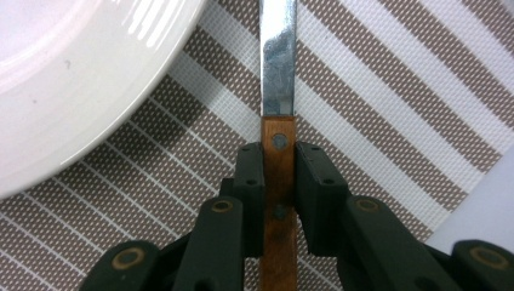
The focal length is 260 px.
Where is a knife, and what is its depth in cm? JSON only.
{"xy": [279, 275], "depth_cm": 9.5}
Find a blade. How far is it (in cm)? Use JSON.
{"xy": [272, 87], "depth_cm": 9.3}
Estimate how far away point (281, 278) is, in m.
0.095
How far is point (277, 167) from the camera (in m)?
0.094
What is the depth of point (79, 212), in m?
0.117
